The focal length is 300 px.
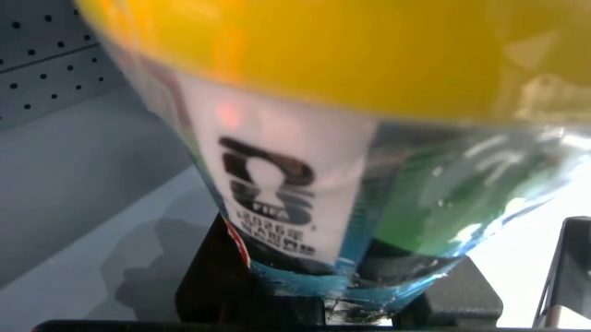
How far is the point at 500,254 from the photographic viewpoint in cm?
29.9

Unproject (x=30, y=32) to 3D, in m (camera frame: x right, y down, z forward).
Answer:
(-0.232, -0.116, 0.266)

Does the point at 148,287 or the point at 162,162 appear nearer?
the point at 148,287

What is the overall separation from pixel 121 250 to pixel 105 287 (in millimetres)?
30

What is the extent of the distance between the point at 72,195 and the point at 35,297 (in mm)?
87

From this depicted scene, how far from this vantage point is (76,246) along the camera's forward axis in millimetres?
240

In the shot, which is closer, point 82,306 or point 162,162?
point 82,306

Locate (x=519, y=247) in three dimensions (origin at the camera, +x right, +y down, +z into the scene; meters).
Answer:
(0.218, 0.080, 0.304)

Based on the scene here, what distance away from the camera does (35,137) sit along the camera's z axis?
0.295 m

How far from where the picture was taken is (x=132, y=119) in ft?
1.109

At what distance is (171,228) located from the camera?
26.8 centimetres

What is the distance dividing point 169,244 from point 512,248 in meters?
0.323

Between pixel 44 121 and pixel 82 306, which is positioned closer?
pixel 82 306

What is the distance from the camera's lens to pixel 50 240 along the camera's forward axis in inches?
9.43

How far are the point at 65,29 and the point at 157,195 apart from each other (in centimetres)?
17.7

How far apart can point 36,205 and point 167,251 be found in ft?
0.384

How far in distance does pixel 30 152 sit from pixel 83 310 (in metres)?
0.166

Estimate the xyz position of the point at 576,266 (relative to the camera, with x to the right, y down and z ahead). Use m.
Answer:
(0.244, 0.089, 0.271)

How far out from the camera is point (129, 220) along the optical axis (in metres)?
0.264

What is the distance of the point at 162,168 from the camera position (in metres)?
0.306

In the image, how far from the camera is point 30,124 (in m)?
0.303
